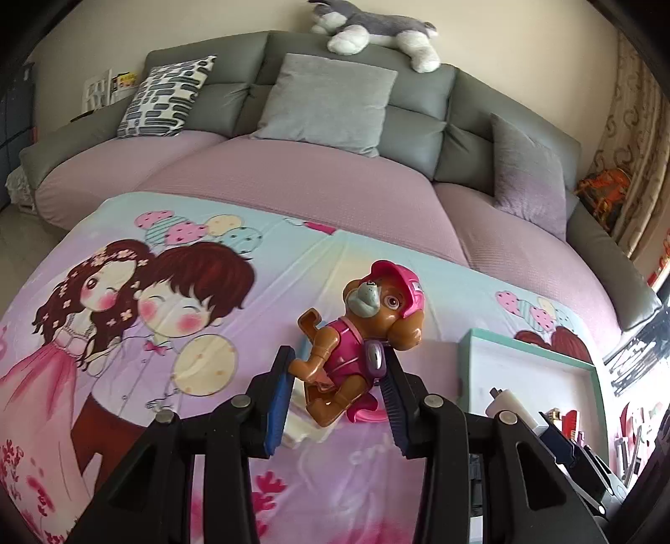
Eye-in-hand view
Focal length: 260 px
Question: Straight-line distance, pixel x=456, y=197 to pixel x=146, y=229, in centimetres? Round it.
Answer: 80 centimetres

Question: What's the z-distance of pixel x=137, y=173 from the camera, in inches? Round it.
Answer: 19 inches

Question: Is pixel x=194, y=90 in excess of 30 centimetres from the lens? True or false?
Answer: True

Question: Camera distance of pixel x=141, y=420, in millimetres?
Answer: 150 millimetres

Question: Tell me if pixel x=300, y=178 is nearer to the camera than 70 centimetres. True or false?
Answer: True

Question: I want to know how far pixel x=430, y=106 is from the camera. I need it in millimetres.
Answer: 744 millimetres

